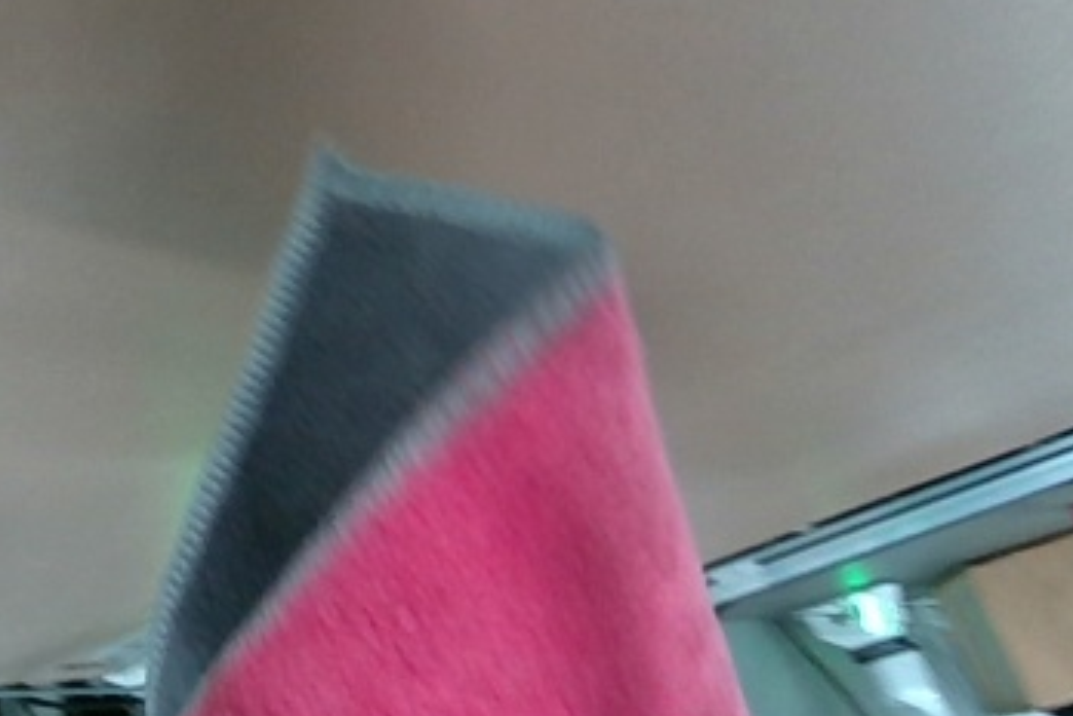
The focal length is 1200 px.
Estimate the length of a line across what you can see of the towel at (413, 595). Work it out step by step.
Actual size ≈ 9.0 cm
Opposite edges: (168, 595), (704, 595)
Apparent size = 704 - 168 = 536 px
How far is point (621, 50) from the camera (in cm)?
35.2
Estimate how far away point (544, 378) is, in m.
0.202
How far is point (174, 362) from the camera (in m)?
0.476
